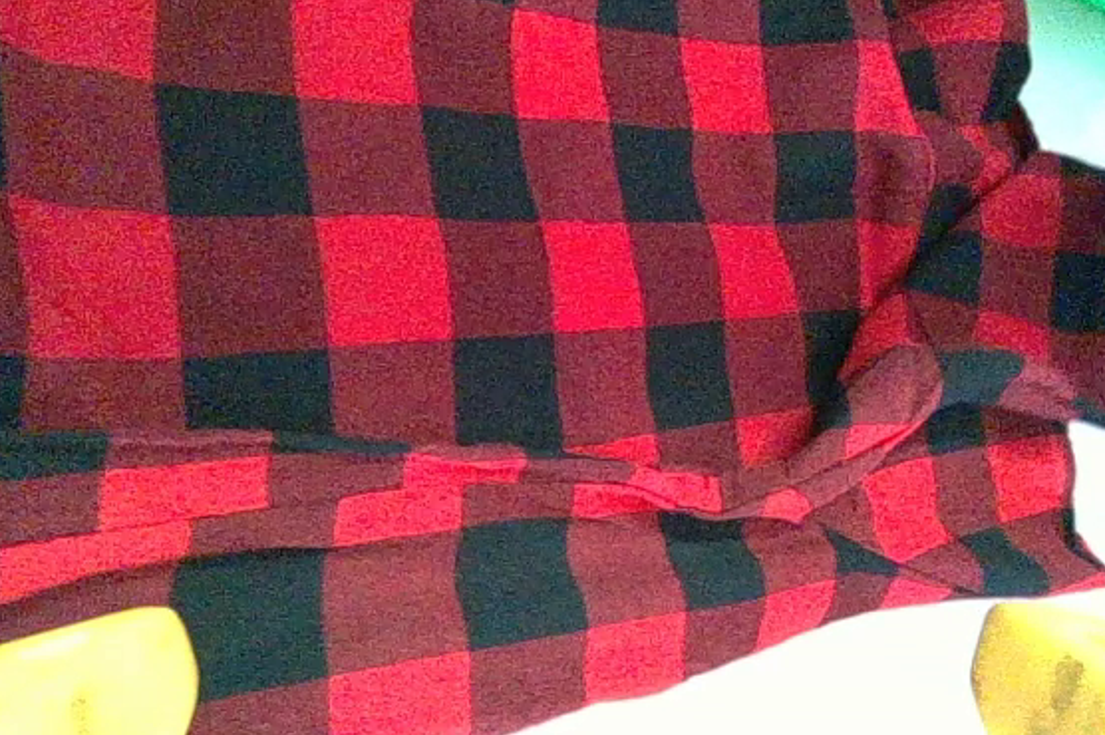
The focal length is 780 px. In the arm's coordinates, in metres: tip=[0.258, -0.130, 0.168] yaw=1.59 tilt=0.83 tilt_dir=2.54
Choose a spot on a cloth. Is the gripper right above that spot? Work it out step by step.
Cloth: at (511, 298)
Going straight down, the gripper lands at: (300, 571)
Error right in the image ≈ 0.063 m
Error up in the image ≈ 0.084 m
Image right, in the arm's axes = (cos(yaw), sin(yaw)) = (cos(1.59), sin(1.59)) = (-0.019, 1.000)
Image up, in the arm's axes = (-sin(yaw), cos(yaw)) = (-1.000, -0.019)
Move = error right × image right + error up × image up = 0.063 × (-0.019, 1.000) + 0.084 × (-1.000, -0.019) = (-0.085, 0.061) m
Goal = tip + move = (0.258, -0.130) + (-0.085, 0.061) = (0.173, -0.069) m
Distance to move = √((-0.085)² + 0.061²) = 0.105 m
Lined up (within 0.02 m)? 0.105 ≥ 0.02, so no
